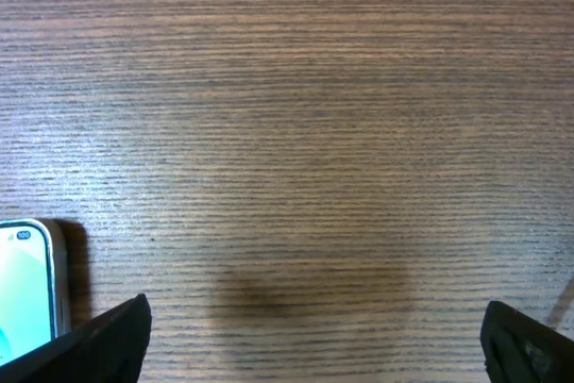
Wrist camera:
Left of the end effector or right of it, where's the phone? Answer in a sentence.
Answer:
I'm going with left.
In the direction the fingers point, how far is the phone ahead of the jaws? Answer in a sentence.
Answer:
It's 0.8 in.
